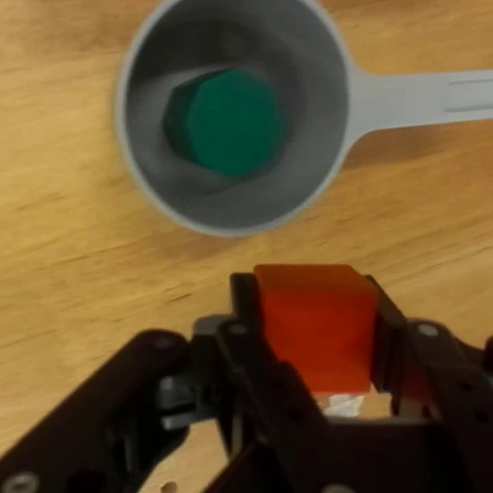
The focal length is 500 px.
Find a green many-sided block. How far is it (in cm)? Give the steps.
Pixel: (222, 117)
Edge pixels: (206, 168), (245, 73)
Size in the image = sqrt((245 - 206)^2 + (168 - 73)^2) = 103 px
True size ≈ 3.7 cm
Depth = focal length * true size / size in the image = 500 * 3.7 / 103 = 18.0 cm
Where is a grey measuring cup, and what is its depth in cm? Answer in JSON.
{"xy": [273, 38], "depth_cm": 19.5}
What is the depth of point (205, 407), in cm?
12.1
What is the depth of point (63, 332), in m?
0.234
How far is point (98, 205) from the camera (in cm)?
22.3
